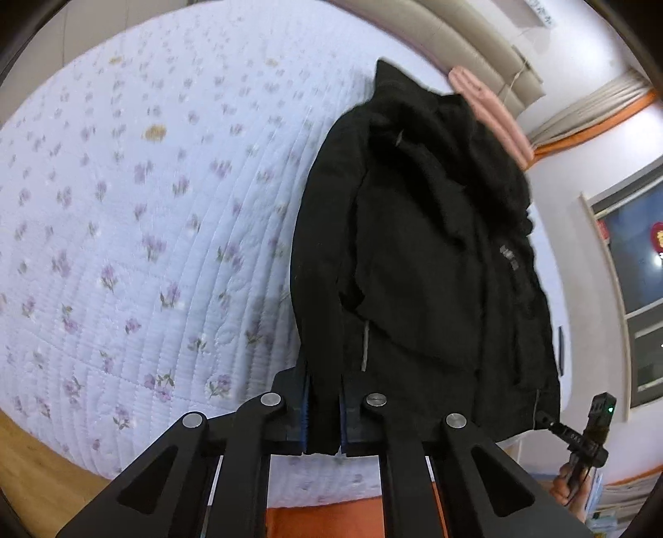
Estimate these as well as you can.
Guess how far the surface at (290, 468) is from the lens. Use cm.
Depth: 13.5 cm.
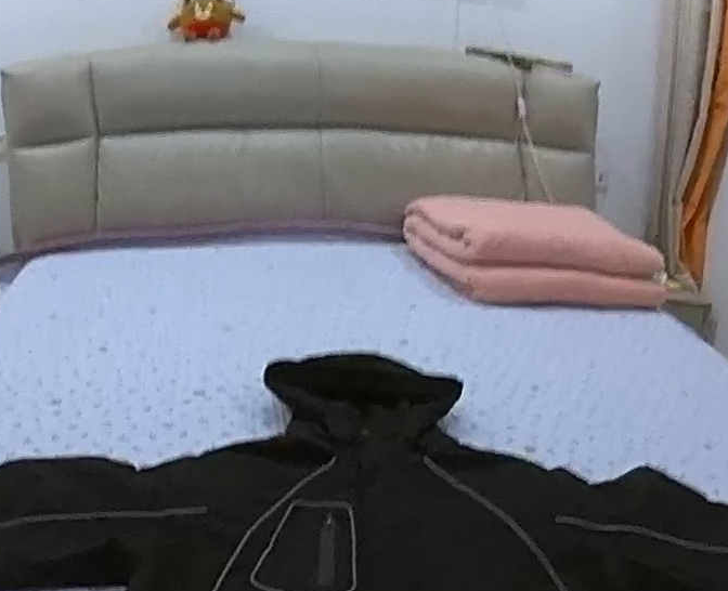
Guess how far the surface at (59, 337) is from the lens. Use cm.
Depth: 126.2 cm.
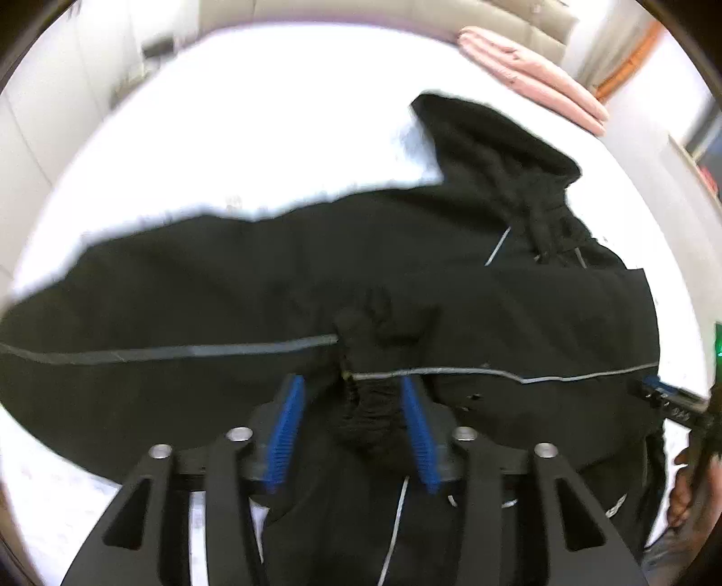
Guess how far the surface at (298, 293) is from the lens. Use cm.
Depth: 18.0 cm.
